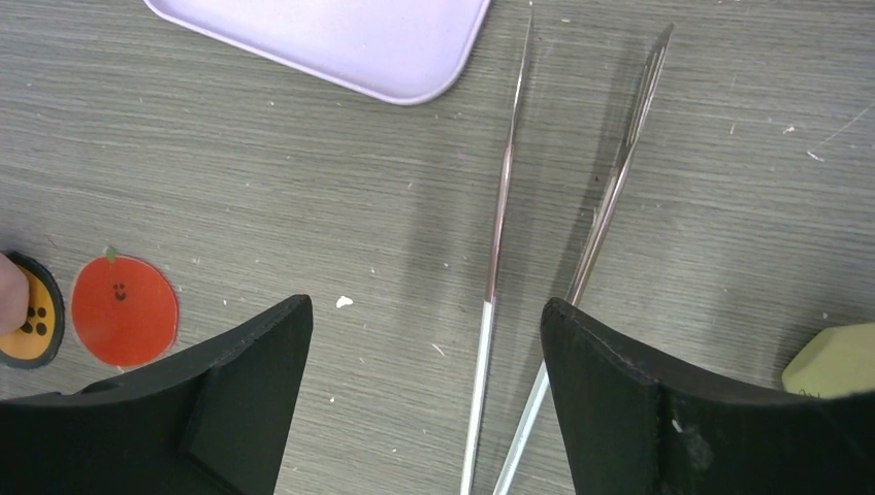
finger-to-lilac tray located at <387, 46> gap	7 in
